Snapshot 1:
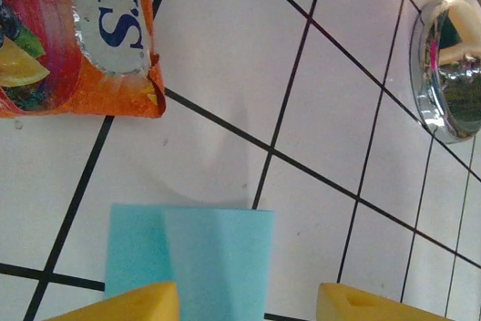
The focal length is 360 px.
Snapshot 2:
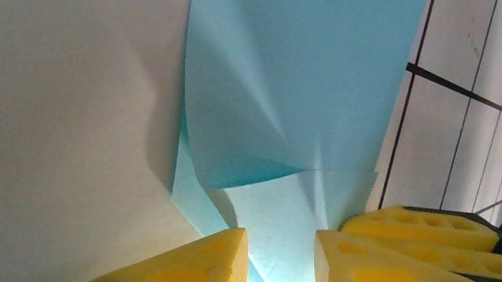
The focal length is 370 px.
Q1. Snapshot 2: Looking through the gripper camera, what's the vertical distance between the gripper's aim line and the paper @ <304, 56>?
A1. Up: 3.8 cm

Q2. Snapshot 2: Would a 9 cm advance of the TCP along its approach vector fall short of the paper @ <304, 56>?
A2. Nope

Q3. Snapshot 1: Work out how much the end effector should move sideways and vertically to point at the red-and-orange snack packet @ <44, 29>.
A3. Left: 7.1 cm and up: 6.0 cm

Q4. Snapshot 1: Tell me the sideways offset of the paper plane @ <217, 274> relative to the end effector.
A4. Left: 1.6 cm

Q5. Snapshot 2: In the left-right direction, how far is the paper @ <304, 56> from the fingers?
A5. Right: 0.7 cm

